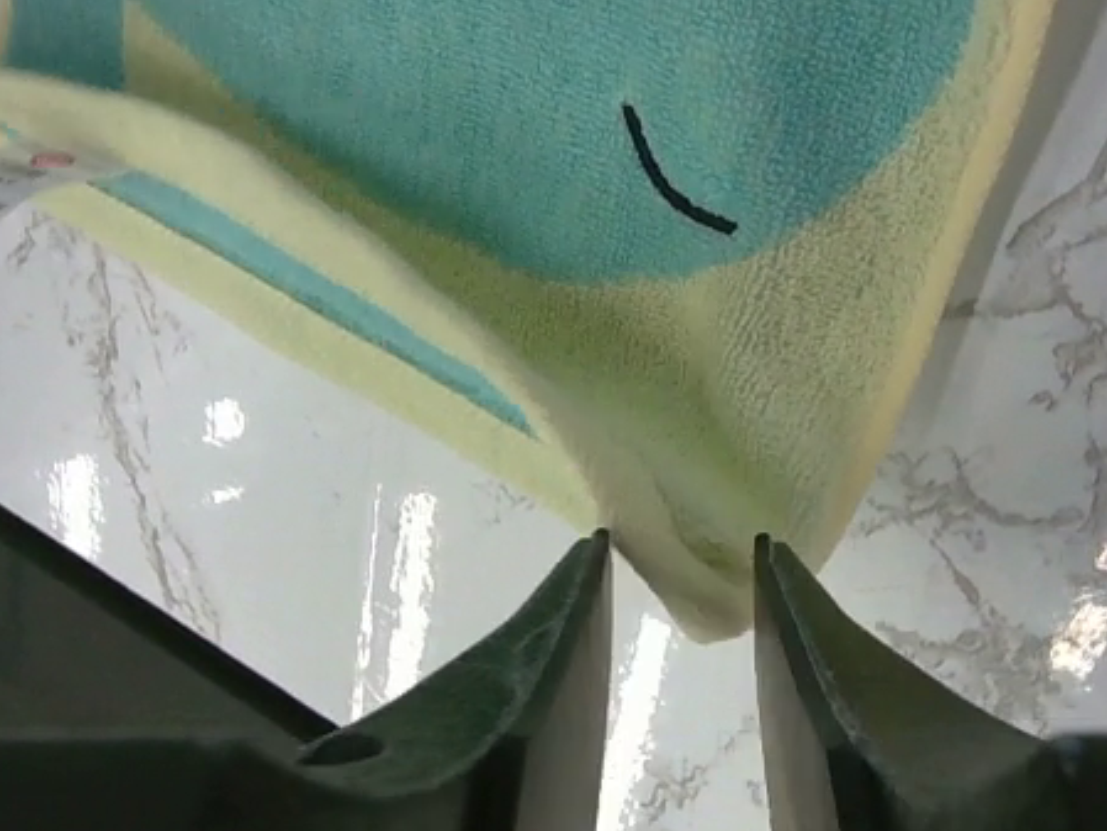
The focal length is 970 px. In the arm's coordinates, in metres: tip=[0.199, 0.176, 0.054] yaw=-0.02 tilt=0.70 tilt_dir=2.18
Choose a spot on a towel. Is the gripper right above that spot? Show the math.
Towel: pixel (590, 141)
Spot straight below the gripper: (764, 488)
Gap right in the image ≈ -0.034 m
Gap up in the image ≈ 0.060 m
Image right, in the arm's axes = (cos(yaw), sin(yaw)) = (cos(-0.02), sin(-0.02)) = (1.000, -0.020)
Image up, in the arm's axes = (-sin(yaw), cos(yaw)) = (0.020, 1.000)
Move = gap right * image right + gap up * image up = -0.034 * (1.000, -0.020) + 0.060 * (0.020, 1.000) = (-0.033, 0.061) m
Goal = tip + move = (0.199, 0.176) + (-0.033, 0.061) = (0.166, 0.237) m
Distance to move = sqrt((-0.033)^2 + 0.061^2) = 0.069 m
Lined up (within 0.02 m)? 0.069 >= 0.02, so no
